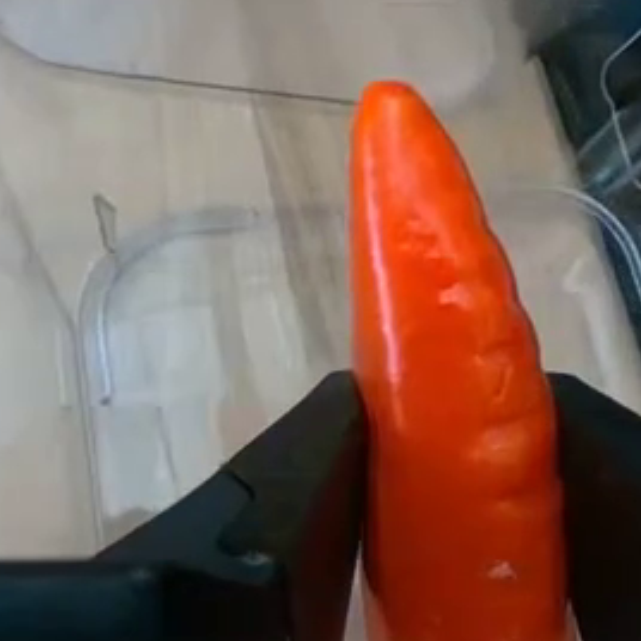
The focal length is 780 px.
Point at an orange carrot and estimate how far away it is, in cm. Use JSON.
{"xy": [469, 632], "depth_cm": 8.3}
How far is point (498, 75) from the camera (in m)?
0.235
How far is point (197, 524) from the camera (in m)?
0.064
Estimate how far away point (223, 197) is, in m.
0.189
